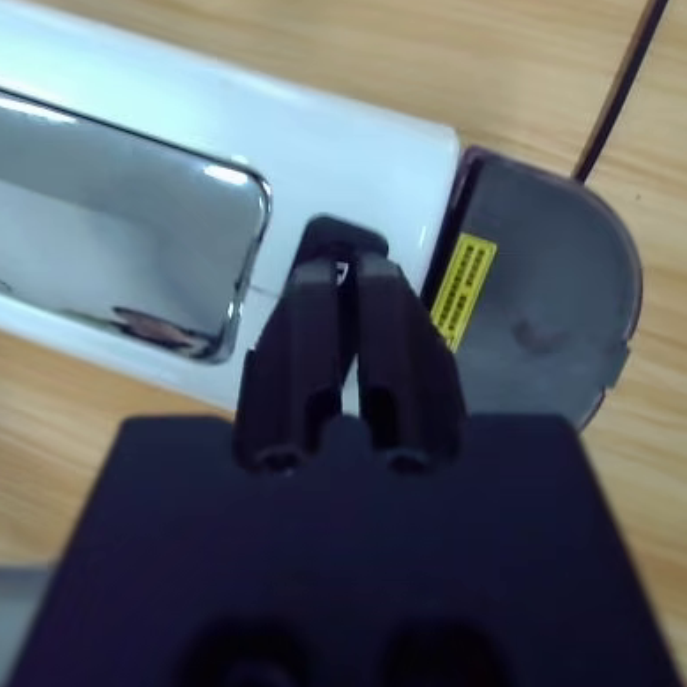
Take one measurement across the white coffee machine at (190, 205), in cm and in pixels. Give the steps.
Real size ≈ 9.0 cm
Endpoints: (139, 377), (232, 65)
Size in pixels = √((232 - 139)² + (377 - 65)²) = 326 px
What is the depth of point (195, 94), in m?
0.13
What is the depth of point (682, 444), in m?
0.34
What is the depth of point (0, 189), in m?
0.13
